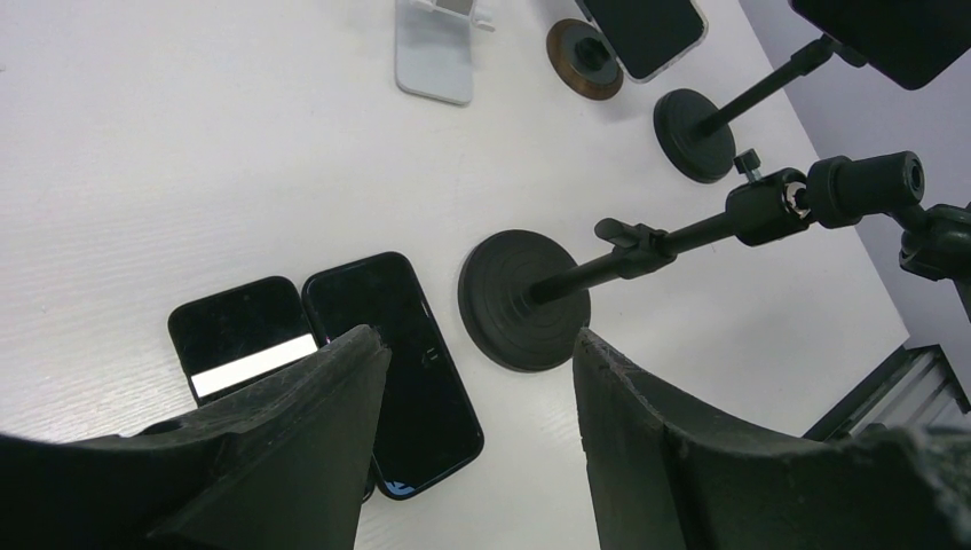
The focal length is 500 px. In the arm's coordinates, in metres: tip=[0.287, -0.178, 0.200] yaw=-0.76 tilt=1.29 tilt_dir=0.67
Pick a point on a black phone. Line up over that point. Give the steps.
Black phone: at (241, 335)
Spot straight below the gripper: (351, 403)
Gap right in the image ≈ -0.069 m
Gap up in the image ≈ 0.034 m
Image right, in the arm's axes = (cos(yaw), sin(yaw)) = (cos(-0.76), sin(-0.76)) = (0.725, -0.689)
Image up, in the arm's axes = (-sin(yaw), cos(yaw)) = (0.689, 0.725)
Move = gap right × image right + gap up × image up = -0.069 × (0.725, -0.689) + 0.034 × (0.689, 0.725) = (-0.027, 0.072) m
New position = tip + move = (0.287, -0.178) + (-0.027, 0.072) = (0.260, -0.106) m
Distance to move = √((-0.027)² + 0.072²) = 0.077 m
Already lined up (within 0.02 m)? 0.077 ≥ 0.02, so no
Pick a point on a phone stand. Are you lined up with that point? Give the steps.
Phone stand: at (433, 22)
Spot straight below the gripper: (351, 403)
Gap right in the image ≈ 0.031 m
Gap up in the image ≈ 0.321 m
Image right, in the arm's axes = (cos(yaw), sin(yaw)) = (cos(-0.76), sin(-0.76)) = (0.725, -0.689)
Image up, in the arm's axes = (-sin(yaw), cos(yaw)) = (0.689, 0.725)
Move = gap right × image right + gap up × image up = 0.031 × (0.725, -0.689) + 0.321 × (0.689, 0.725) = (0.244, 0.211) m
New position = tip + move = (0.287, -0.178) + (0.244, 0.211) = (0.531, 0.033) m
Distance to move = √(0.244² + 0.211²) = 0.323 m
Lined up (within 0.02 m)? 0.323 ≥ 0.02, so no
